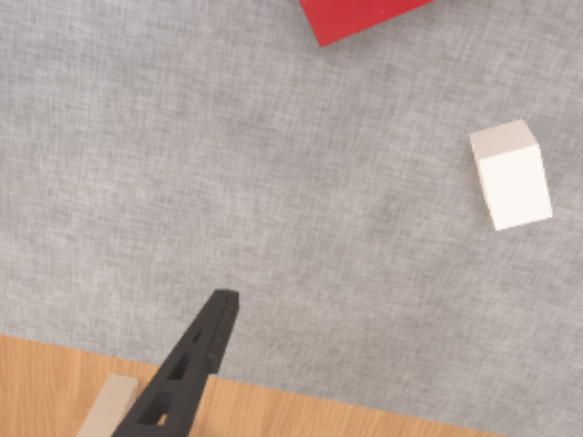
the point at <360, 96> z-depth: 14.1 inches
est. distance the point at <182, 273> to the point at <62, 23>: 7.6 inches
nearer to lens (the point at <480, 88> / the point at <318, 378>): the point at <480, 88>
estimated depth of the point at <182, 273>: 17.8 inches
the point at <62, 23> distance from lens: 14.2 inches
